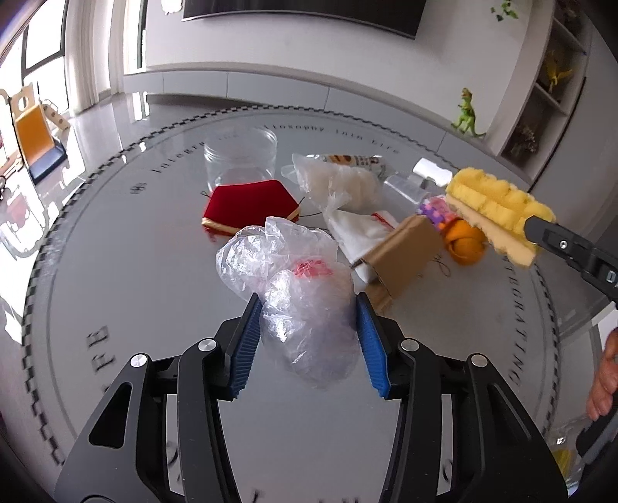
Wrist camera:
1. Tell me the distance from the viewpoint to the crumpled plastic bag at (297, 290). Report lengths in m.
0.106m
2. Give the depth of the point at (224, 103) relative to the camera. Report lengths in m.
1.367m
3. Find the distance between the point at (459, 92) and the camera. Report lengths in m.
0.981m
4. I'd like the distance from the camera to the point at (335, 171). Report lengths in m.
0.241m
5. From the crumpled plastic bag at (297, 290), how far is the point at (335, 171) (m)?
0.171m
